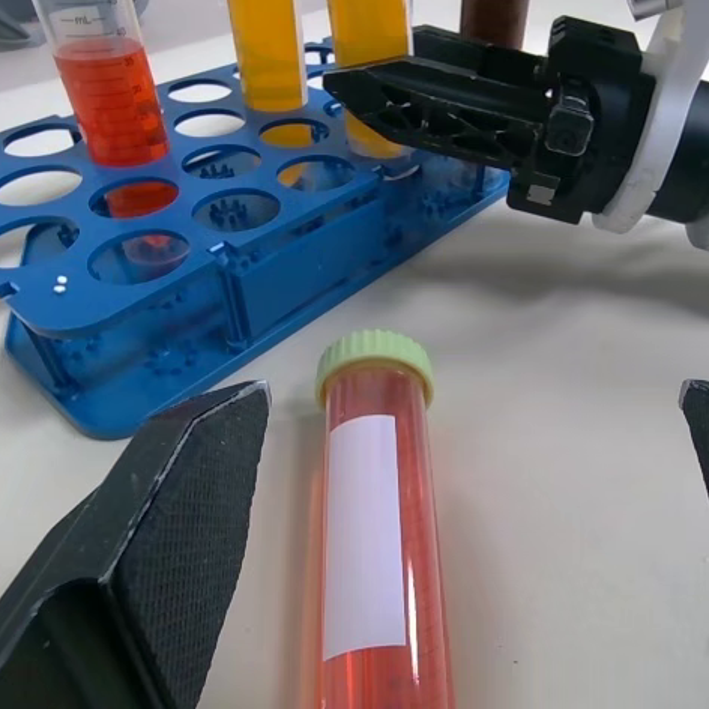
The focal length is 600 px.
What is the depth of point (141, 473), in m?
0.067
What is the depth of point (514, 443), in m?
0.181
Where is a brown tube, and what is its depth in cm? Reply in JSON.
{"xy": [493, 11], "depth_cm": 24.0}
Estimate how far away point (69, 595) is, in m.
0.055
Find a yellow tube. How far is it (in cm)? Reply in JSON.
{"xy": [370, 17], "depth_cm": 19.5}
